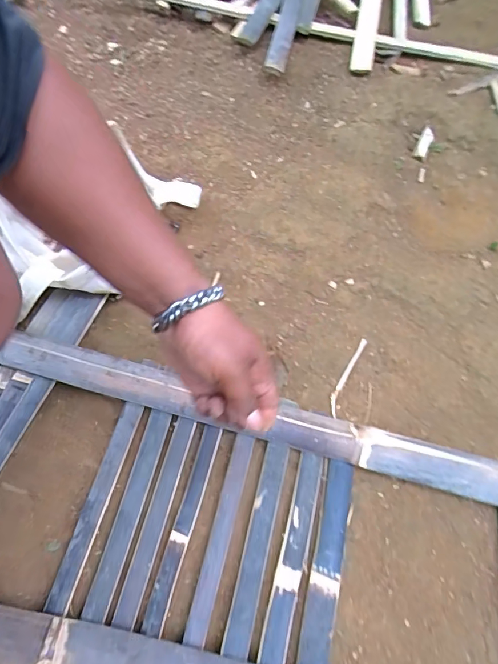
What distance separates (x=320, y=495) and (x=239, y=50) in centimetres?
84.0

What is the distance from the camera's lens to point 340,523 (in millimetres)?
513

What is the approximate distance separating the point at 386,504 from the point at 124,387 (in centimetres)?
35.8

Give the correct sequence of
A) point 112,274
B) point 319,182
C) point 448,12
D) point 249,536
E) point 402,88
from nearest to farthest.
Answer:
point 112,274, point 249,536, point 319,182, point 402,88, point 448,12

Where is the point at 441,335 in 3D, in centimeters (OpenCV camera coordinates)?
(28.8, 0.5, 64.8)

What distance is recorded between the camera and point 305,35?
892mm

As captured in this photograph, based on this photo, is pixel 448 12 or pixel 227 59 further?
pixel 448 12

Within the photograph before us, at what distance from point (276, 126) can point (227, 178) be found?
0.16 meters

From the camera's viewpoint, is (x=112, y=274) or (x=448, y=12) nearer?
(x=112, y=274)

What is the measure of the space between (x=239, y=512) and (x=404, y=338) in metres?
0.34

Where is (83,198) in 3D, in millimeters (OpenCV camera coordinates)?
(-113, -91, 297)

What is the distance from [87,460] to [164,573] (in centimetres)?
16.4

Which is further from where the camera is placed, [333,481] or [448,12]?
[448,12]

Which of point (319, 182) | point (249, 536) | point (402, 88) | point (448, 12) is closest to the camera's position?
point (249, 536)

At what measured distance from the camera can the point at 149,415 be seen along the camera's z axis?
0.55 metres

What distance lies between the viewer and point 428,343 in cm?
64.5

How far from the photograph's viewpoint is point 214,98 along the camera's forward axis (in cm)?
81.4

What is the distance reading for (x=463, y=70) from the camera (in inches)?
35.73

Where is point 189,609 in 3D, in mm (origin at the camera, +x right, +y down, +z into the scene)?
(-64, 300, 470)

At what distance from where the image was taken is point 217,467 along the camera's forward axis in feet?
1.78

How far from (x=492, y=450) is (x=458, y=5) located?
3.192 feet

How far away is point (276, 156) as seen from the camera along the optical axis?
2.561ft

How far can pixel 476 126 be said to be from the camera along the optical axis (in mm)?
836
